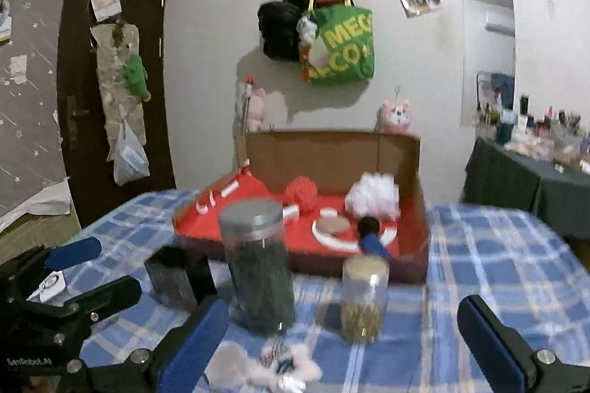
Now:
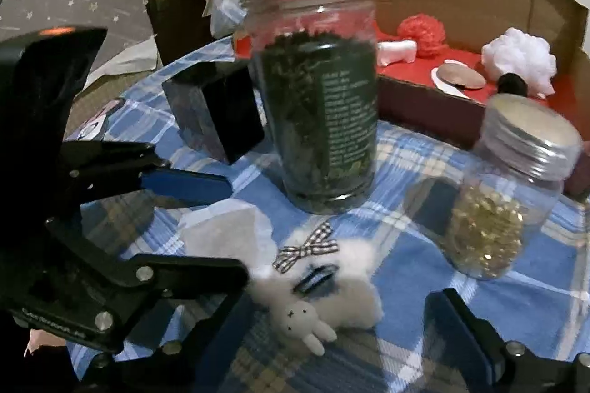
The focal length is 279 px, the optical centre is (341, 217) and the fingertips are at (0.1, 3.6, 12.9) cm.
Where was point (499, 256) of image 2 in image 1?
[370, 332]
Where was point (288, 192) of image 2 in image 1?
[251, 329]
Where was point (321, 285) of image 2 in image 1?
[287, 369]
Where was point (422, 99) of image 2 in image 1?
[310, 258]
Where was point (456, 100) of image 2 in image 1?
[330, 255]
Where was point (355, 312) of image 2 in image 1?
[310, 375]
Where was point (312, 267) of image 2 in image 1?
[279, 362]
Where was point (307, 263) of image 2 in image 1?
[276, 361]
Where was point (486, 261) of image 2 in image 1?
[364, 336]
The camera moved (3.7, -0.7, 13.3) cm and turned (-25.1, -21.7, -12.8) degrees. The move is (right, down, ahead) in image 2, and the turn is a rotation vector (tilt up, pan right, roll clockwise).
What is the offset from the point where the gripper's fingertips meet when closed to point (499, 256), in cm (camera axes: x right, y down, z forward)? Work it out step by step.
In image 1: (370, 332)
Lens distortion: too large to triangulate
Depth by eye ≈ 11.1 cm
Right of the camera ≈ 7.2 cm
Down from the camera ≈ 1.8 cm
From the fingertips = (right, down, depth) - fingertips = (7.2, 1.8, 11.1) - (0.1, 3.6, 12.9) = (7.1, -1.8, -1.8) cm
Between the fingers? no
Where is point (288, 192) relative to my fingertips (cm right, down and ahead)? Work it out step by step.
In image 1: (251, 329)
Lens distortion: too large to triangulate
Depth by eye ≈ 16.1 cm
Right of the camera = (x - centre x) · depth / focal length = (288 - 341) · 16.1 / 279 = -3.1 cm
Down from the camera = (y - centre y) · depth / focal length = (192 - 217) · 16.1 / 279 = -1.4 cm
From the fingertips = (right, down, depth) - fingertips = (-3.1, -1.4, 16.1) - (0.1, 3.6, 12.9) = (-3.2, -5.0, 3.2) cm
Between the fingers? no
